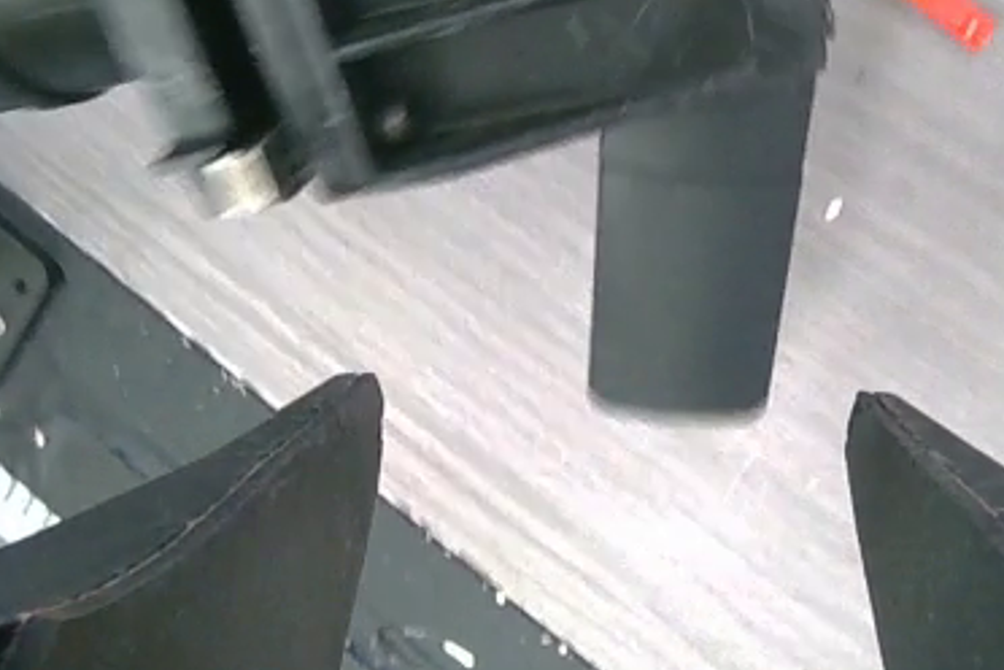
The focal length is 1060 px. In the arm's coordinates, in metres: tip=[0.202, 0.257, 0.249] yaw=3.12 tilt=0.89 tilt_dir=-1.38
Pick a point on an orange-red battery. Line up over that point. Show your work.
Orange-red battery: at (954, 9)
Going straight down, the gripper lands at: (697, 365)
Error right in the picture ≈ 0.056 m
Error up in the picture ≈ 0.104 m
Picture right, in the arm's axes = (cos(yaw), sin(yaw)) = (cos(3.12), sin(3.12)) = (-1.000, 0.022)
Picture up, in the arm's axes = (-sin(yaw), cos(yaw)) = (-0.022, -1.000)
Move = error right × picture right + error up × picture up = 0.056 × (-1.000, 0.022) + 0.104 × (-0.022, -1.000) = (-0.058, -0.103) m
Target = tip + move = (0.202, 0.257) + (-0.058, -0.103) = (0.144, 0.154) m
Distance to move = √((-0.058)² + (-0.103)²) = 0.118 m
Lined up already (within 0.02 m)? 0.118 ≥ 0.02, so no
